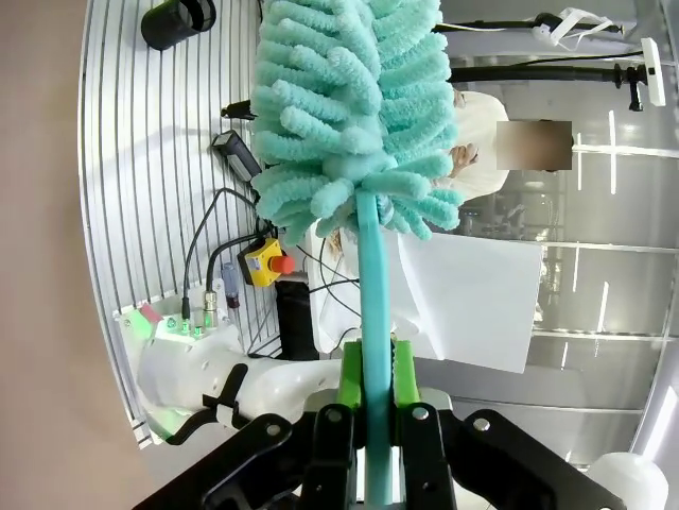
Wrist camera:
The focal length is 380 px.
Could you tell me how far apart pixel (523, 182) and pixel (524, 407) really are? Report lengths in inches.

64.0 in

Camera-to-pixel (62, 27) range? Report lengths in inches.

10.2 in

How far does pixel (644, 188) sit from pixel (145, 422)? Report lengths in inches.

107.9 in

